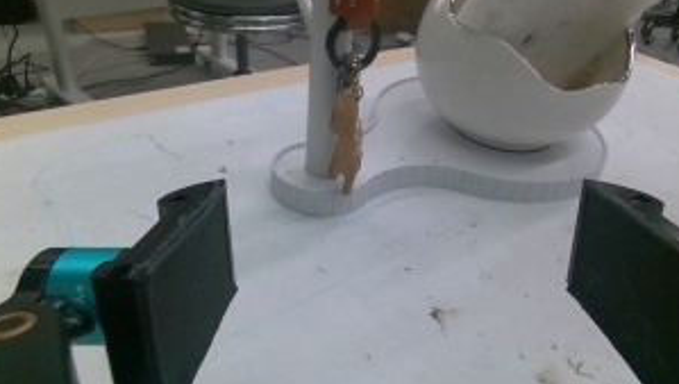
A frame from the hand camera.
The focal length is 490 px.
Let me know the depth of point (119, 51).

214.7 centimeters.

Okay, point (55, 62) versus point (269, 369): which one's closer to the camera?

Point (269, 369).

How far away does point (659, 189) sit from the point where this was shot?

32.7 centimeters.

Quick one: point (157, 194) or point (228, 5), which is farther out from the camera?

Point (228, 5).

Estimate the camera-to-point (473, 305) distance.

22.5 centimeters.

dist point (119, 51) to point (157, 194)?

213.4 centimeters.

